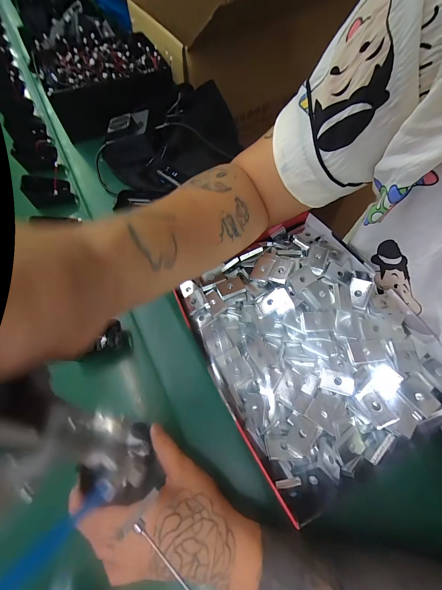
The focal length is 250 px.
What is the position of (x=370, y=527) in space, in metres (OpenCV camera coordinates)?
(0.142, 0.220, 0.237)

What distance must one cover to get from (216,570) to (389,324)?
0.831ft

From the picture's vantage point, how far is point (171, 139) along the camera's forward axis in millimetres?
462

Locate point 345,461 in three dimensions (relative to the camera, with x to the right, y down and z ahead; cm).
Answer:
(10.0, 13.5, 20.2)

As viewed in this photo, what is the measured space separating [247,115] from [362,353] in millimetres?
724

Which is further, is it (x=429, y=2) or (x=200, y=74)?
(x=200, y=74)

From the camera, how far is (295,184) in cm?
22.2

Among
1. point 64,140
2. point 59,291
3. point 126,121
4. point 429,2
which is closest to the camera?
point 59,291

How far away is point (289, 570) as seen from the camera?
0.611 ft

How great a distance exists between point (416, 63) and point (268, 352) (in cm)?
23.7

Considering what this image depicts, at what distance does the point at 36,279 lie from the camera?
7.0 cm

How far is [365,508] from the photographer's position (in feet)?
0.843

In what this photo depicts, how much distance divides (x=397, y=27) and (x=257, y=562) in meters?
0.362

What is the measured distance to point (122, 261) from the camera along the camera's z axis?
0.387ft

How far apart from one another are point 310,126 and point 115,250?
0.587 ft

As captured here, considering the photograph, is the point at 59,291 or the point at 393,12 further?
the point at 393,12

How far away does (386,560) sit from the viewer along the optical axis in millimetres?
204

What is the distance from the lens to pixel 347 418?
0.218m

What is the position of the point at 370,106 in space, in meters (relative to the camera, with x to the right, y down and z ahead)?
(0.100, -0.125, 0.166)

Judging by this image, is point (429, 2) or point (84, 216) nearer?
point (429, 2)

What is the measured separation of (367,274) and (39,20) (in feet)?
3.370

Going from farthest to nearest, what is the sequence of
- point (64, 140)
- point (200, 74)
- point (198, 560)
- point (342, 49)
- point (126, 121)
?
point (200, 74), point (64, 140), point (126, 121), point (198, 560), point (342, 49)

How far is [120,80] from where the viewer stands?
1.534 ft
